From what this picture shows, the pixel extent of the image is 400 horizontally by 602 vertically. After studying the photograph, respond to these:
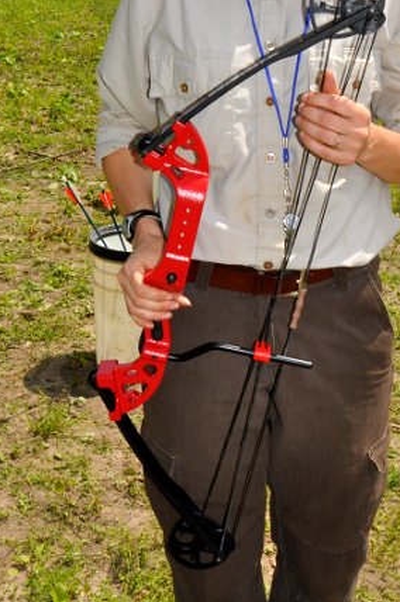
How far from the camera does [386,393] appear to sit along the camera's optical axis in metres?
2.99

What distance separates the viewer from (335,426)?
9.39 ft

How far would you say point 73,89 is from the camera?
13.4m

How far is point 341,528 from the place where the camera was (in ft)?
9.87

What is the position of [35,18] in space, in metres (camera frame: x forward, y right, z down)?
(19.89, -3.38, -5.77)

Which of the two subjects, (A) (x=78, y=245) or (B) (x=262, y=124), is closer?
(B) (x=262, y=124)

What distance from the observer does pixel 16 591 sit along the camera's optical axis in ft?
14.7

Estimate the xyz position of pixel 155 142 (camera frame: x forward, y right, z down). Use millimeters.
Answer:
(2592, -119, -419)

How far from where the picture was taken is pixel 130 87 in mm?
2907

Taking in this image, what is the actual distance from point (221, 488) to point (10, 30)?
16430 mm

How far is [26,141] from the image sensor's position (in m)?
10.9

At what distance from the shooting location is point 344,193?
275cm

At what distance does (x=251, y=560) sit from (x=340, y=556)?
0.27 m

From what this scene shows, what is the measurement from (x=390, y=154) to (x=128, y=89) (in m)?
0.82

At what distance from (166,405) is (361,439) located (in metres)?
0.57

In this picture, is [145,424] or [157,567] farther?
[157,567]

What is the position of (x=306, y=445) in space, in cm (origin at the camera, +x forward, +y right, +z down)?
(287, 31, 41)

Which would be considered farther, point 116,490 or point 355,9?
point 116,490

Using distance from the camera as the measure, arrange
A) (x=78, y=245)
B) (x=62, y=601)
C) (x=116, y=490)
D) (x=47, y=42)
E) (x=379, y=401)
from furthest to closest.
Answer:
1. (x=47, y=42)
2. (x=78, y=245)
3. (x=116, y=490)
4. (x=62, y=601)
5. (x=379, y=401)

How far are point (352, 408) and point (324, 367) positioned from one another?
16 cm

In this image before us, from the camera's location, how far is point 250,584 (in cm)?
317

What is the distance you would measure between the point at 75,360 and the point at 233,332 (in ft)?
12.0

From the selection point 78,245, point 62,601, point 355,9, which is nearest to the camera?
point 355,9
